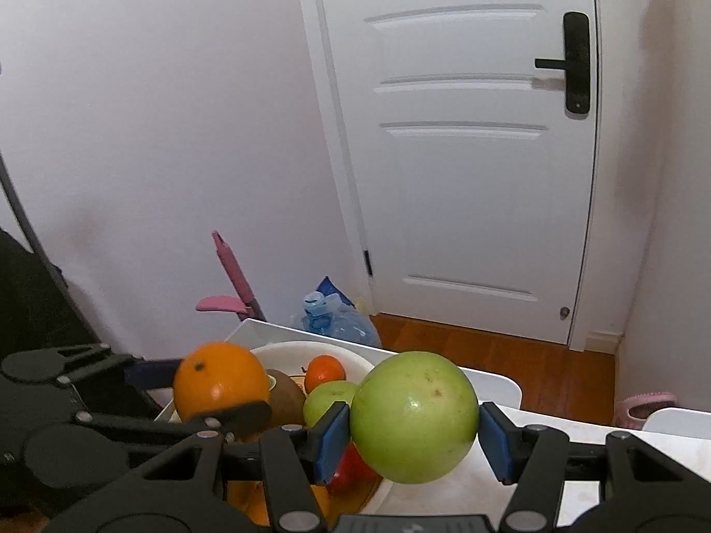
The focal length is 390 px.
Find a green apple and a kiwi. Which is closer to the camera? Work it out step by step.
Green apple: pixel (416, 405), depth ≈ 11.9 cm
Kiwi: pixel (286, 396), depth ≈ 28.4 cm
Comparison: 11.9 < 28.4
Answer: green apple
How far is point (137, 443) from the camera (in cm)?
12.2
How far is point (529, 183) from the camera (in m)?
1.012
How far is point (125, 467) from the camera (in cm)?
10.1
